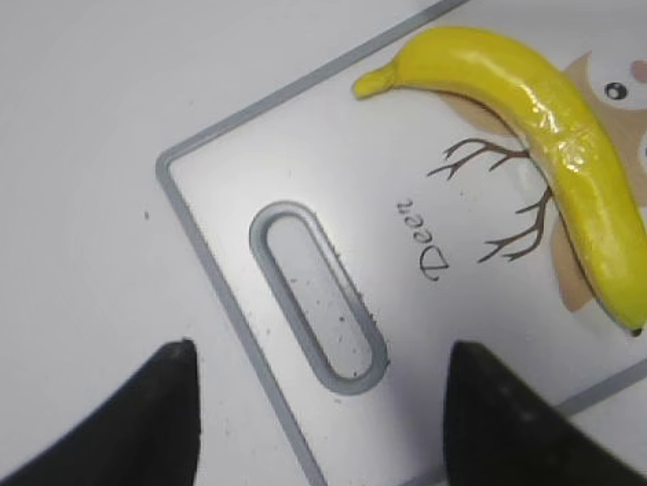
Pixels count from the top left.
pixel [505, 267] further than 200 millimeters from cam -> Yes.
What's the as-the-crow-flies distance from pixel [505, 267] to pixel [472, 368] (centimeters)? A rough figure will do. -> 26 centimeters or so.
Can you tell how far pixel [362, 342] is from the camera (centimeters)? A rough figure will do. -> The depth is 36 centimeters.
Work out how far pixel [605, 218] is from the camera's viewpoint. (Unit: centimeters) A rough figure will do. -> It's about 32 centimeters away.
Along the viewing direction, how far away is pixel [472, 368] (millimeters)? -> Looks like 108 millimeters.
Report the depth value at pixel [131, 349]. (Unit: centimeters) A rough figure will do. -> It's roughly 38 centimeters from the lens.
